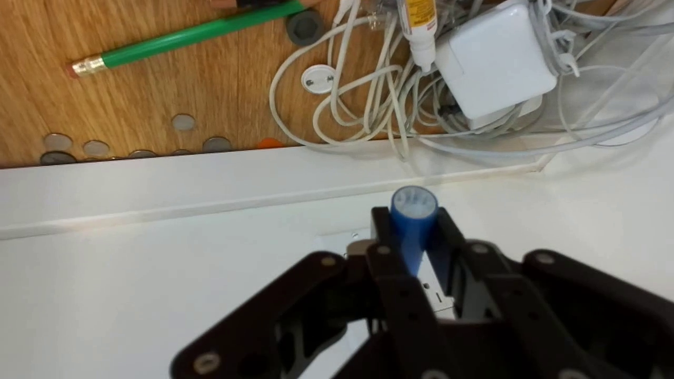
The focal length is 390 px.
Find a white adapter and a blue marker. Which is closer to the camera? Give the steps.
White adapter: pixel (490, 61), depth ≈ 30.6 cm
Blue marker: pixel (413, 201), depth ≈ 15.7 cm
Comparison: 15.7 < 30.6
Answer: blue marker
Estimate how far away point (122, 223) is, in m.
0.309
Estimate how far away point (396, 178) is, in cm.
40.1
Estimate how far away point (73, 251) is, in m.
0.289
